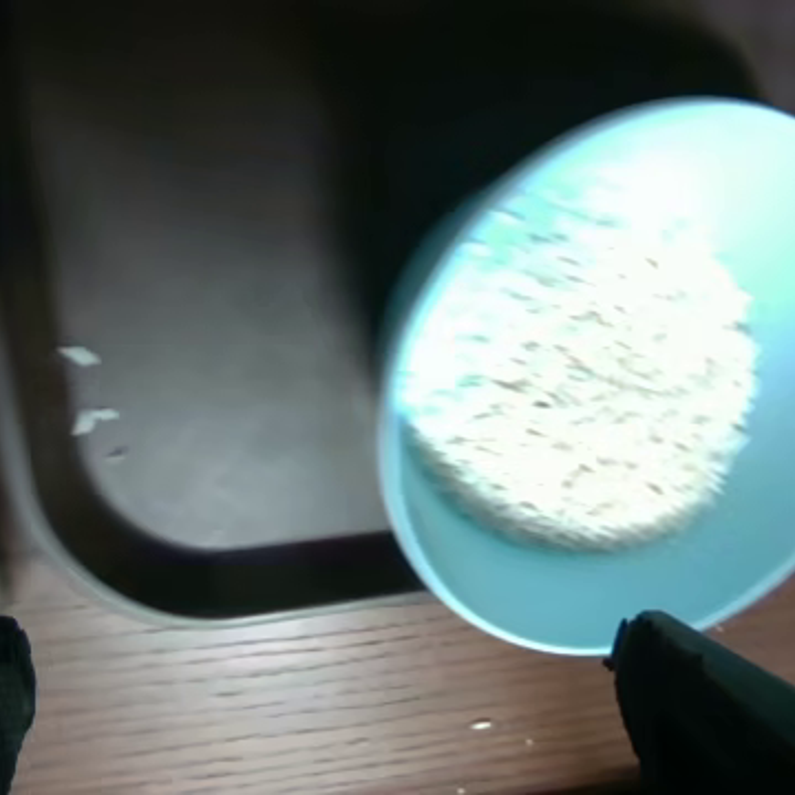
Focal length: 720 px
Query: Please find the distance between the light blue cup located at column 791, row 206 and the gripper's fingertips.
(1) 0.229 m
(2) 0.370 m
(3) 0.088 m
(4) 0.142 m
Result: (4) 0.142 m
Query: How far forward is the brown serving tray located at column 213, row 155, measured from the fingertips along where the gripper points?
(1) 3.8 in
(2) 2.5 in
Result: (1) 3.8 in
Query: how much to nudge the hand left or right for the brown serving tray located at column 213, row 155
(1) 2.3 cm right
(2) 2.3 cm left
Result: (2) 2.3 cm left
